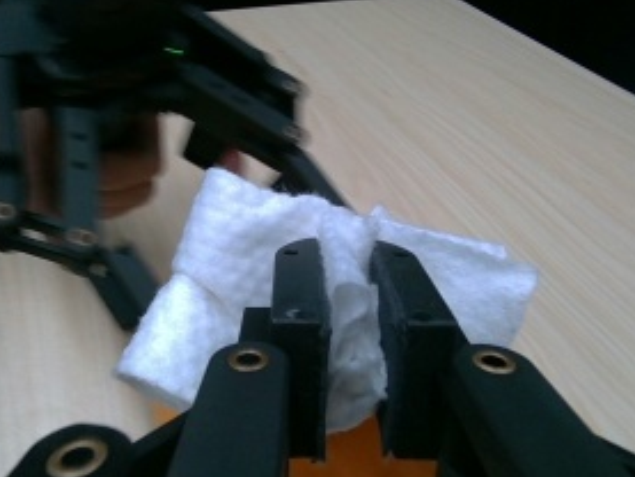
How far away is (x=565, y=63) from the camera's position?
57.0 centimetres

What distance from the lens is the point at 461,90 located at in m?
0.489

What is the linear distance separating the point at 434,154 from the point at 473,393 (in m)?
0.355

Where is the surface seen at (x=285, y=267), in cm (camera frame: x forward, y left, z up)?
(9.0, 0.6, -0.5)

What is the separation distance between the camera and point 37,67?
153 mm

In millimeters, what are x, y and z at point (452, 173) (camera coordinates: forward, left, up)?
(385, -102, 49)

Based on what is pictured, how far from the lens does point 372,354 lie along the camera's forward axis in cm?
8.8

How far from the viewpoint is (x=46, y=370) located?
224 millimetres

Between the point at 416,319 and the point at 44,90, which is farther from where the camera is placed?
the point at 44,90

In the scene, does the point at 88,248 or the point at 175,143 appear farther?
the point at 175,143

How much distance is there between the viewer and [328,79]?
47.6 cm

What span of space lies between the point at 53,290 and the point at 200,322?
193mm

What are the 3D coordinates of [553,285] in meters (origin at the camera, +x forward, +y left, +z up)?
(0.309, -0.143, -0.029)

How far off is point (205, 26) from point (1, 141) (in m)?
0.083

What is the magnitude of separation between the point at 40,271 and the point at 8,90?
0.146 metres

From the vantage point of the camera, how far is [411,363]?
74 mm

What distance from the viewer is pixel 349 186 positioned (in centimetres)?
35.6

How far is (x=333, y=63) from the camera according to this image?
50.2cm

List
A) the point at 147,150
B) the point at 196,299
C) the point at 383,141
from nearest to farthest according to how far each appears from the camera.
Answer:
the point at 196,299, the point at 147,150, the point at 383,141

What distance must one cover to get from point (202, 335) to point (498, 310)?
6.5 cm

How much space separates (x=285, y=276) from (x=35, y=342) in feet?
0.665

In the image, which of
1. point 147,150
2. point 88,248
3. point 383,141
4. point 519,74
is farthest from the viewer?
point 519,74

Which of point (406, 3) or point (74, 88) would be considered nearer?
point (74, 88)
